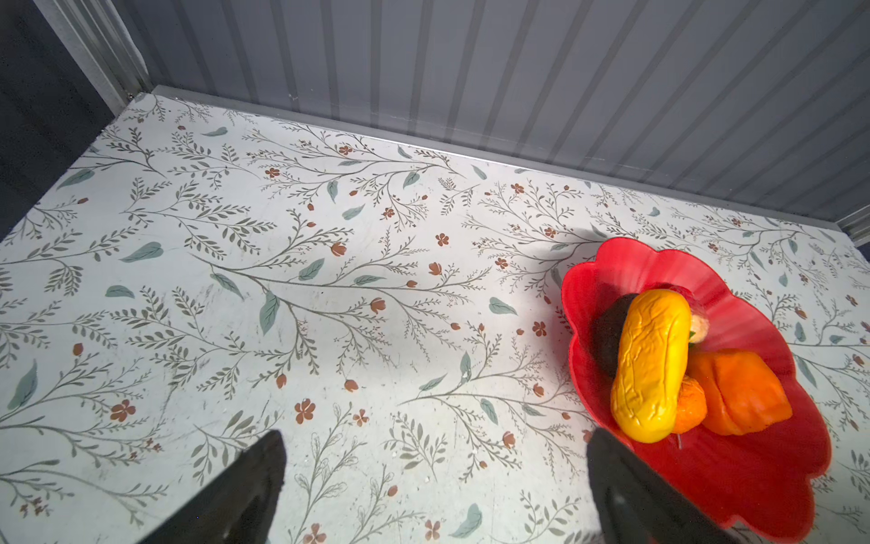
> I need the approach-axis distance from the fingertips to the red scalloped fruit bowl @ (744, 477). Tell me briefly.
Approx. 9.8 centimeters.
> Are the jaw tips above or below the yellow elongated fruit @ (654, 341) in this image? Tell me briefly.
The jaw tips appear below the yellow elongated fruit @ (654, 341) in the image.
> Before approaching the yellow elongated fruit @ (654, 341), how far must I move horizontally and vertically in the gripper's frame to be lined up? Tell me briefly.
Move 18.0 centimeters to the right and 7.1 centimeters down.
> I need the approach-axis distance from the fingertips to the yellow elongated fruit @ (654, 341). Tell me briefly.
Approx. 13.5 centimeters.
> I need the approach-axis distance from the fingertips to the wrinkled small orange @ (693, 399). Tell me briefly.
Approx. 12.5 centimeters.
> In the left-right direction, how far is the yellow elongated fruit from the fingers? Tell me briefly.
I'd say 18.0 centimeters to the right.
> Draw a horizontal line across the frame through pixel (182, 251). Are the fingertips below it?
Yes.
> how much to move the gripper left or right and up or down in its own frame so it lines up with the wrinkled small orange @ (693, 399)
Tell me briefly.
Go 22.5 centimeters to the right and 12.3 centimeters down.
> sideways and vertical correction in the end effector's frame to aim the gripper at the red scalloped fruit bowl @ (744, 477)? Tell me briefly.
You'd move 27.2 centimeters to the right and 18.1 centimeters down.
